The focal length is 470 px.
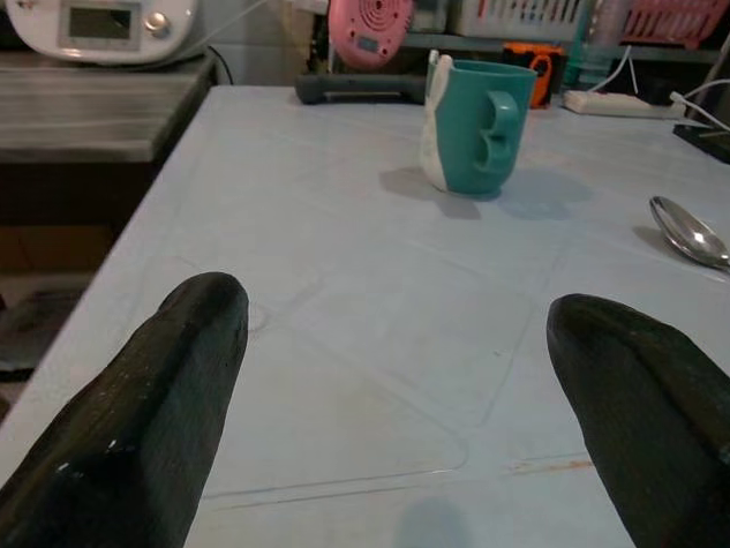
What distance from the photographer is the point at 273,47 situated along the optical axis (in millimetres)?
965

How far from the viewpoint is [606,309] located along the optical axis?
87 millimetres

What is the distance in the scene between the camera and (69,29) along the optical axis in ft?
2.384

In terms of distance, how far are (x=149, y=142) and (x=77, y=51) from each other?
42.4cm

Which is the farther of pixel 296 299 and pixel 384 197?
pixel 384 197

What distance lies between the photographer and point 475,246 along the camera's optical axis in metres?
0.310

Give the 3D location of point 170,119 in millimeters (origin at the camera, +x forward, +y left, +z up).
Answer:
(527, 221, 175)

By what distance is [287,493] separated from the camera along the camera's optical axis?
156 mm

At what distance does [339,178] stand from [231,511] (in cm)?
29.9

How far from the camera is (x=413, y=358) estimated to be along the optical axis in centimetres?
21.4

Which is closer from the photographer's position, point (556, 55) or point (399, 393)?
point (399, 393)

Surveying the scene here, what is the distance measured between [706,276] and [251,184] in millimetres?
333

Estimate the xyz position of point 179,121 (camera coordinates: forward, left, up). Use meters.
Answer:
(0.557, 0.223, 0.183)

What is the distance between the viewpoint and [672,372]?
67mm

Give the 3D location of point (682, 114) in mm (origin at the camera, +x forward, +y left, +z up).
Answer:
(721, -501, 251)

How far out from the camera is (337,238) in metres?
0.309

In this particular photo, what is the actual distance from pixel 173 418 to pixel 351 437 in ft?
0.398

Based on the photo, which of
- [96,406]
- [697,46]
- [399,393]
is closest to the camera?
[96,406]

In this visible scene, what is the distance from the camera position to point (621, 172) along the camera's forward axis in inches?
18.48

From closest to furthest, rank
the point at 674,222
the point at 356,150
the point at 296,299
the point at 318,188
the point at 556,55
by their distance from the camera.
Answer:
the point at 296,299
the point at 674,222
the point at 318,188
the point at 356,150
the point at 556,55

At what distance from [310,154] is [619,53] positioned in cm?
60.6

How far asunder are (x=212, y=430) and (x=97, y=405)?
0.025 metres

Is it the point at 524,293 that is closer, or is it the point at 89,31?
the point at 524,293
